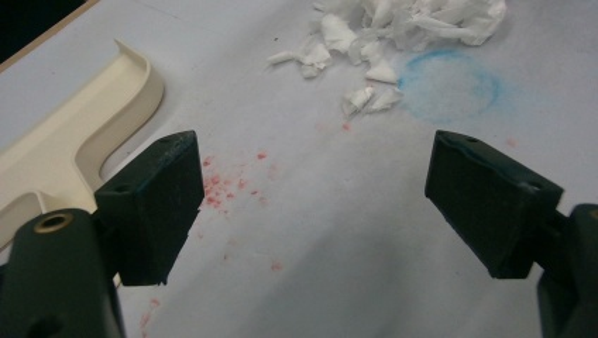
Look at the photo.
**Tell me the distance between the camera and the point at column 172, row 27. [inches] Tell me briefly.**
Estimated at 10.4 inches.

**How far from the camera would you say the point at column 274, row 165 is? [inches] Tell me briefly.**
Maybe 6.1 inches.

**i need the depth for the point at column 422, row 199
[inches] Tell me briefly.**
I'd estimate 4.9 inches.

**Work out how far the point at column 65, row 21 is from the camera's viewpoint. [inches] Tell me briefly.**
It's 15.5 inches away.

